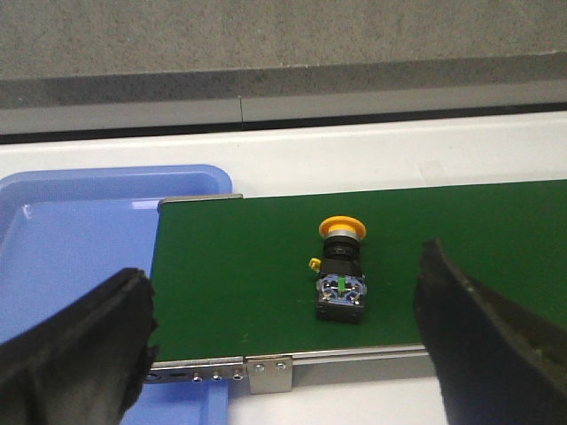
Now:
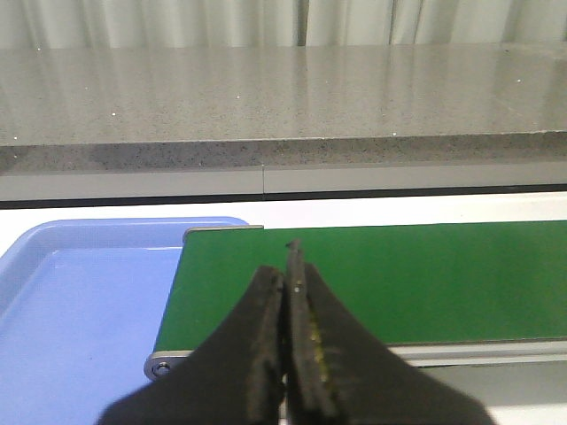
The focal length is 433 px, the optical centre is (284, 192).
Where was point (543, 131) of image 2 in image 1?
[553, 52]
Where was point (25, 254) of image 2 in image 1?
out of view
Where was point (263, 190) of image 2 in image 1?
[241, 119]
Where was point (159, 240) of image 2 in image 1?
[133, 192]
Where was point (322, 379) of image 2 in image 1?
on the gripper
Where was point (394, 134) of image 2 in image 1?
[388, 58]
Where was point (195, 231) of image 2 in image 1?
[170, 203]
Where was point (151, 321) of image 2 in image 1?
hidden
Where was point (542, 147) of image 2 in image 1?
[548, 69]
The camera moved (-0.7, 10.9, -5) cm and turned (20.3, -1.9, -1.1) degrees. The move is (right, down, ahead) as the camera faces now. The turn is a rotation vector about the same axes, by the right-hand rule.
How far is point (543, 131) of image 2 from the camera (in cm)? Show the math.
Same point in image 1: (553, 52)
Lens distortion: small
With the camera's turn undone = (553, 52) rotated by (-20.3, 1.9, 1.1) degrees = (561, 214)
Parallax in y = 214 - 131 = 83 px
Pixels from centre = 214 - 192 = 22 px
Depth = (focal length · move down - pixels from centre · move ahead) / parallax = (433 · 10.9 - 22 · (-5)) / 83 = (4719.7 - (-110)) / 83 = 4829.7 / 83 = 58.2 cm
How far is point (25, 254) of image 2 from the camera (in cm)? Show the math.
Same point in image 1: out of view, so can't triangulate
Estimated depth ≈ 47.3 cm
